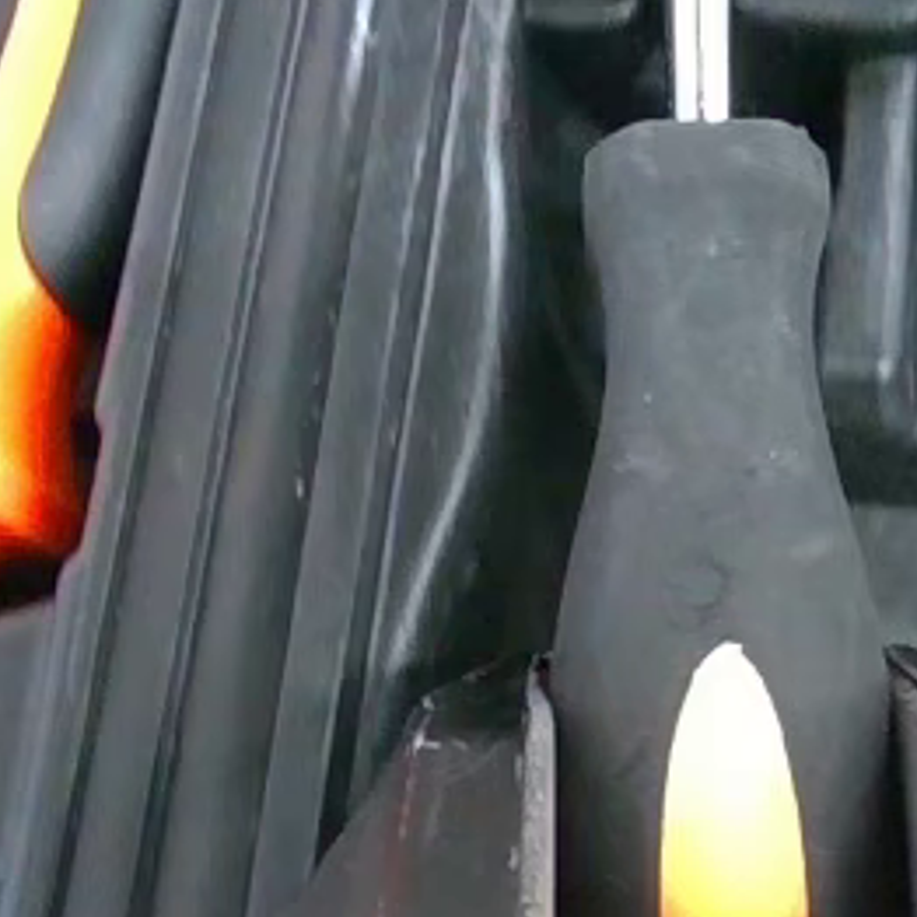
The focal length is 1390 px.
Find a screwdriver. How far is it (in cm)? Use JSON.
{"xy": [729, 904], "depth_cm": 7.7}
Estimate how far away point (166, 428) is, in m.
0.10
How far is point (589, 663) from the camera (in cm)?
8.2
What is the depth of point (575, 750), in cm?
8.1
